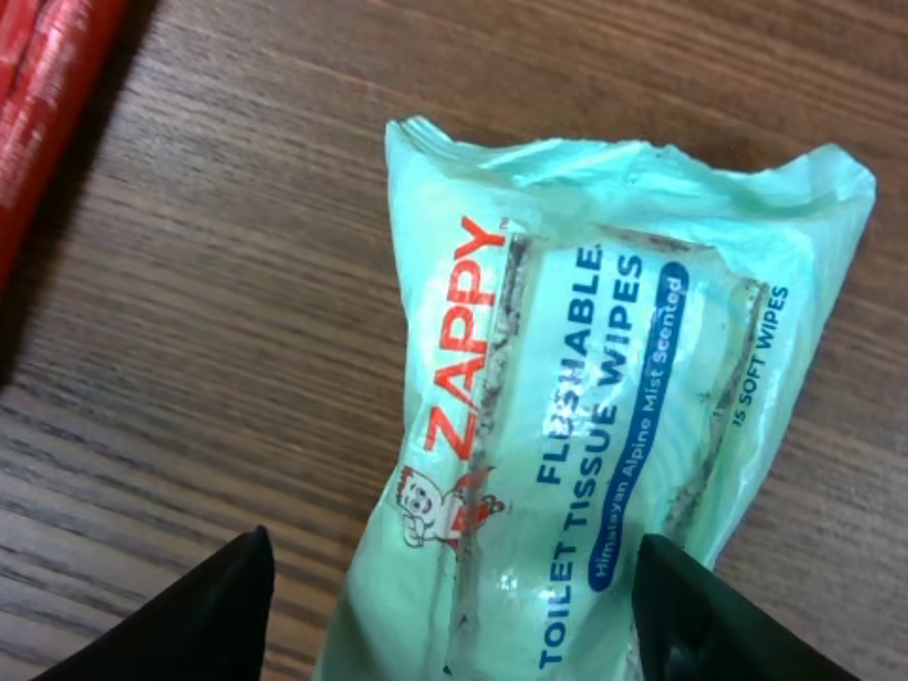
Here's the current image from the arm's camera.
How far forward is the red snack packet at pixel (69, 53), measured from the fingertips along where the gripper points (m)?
About 0.047 metres
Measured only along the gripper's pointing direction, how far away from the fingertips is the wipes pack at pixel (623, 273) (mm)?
About 5 millimetres
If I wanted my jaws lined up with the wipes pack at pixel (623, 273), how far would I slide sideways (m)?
Right 0.023 metres
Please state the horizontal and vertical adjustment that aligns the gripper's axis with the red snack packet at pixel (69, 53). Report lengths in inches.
Left 2.7 inches, up 2.8 inches
